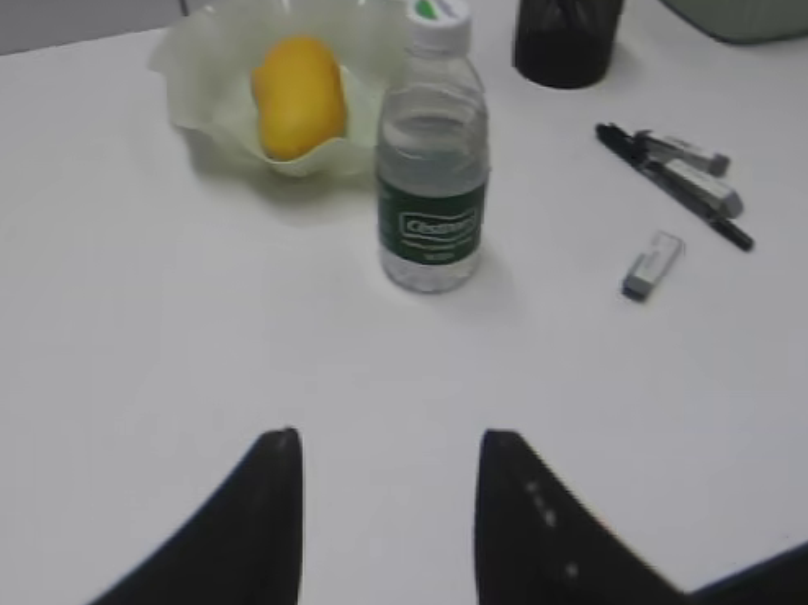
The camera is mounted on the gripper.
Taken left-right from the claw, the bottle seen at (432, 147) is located 1.0 inches to the right.
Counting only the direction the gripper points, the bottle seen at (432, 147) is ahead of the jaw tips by 11.7 inches.
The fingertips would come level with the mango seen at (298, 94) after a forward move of 17.1 inches.
